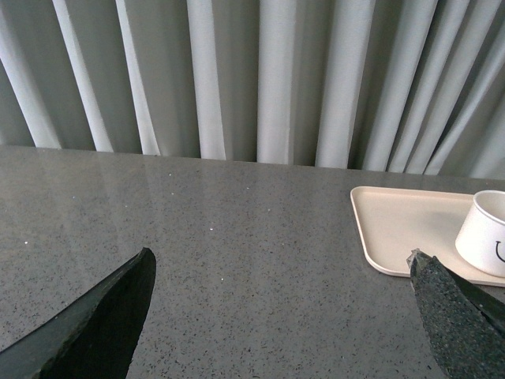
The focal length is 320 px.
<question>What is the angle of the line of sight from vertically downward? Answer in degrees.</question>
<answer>59°.</answer>
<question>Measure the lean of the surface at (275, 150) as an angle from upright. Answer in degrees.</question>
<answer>8°.</answer>
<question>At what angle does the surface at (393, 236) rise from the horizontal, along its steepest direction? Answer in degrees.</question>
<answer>1°.</answer>
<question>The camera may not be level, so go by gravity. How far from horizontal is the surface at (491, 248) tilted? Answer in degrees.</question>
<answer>87°.</answer>
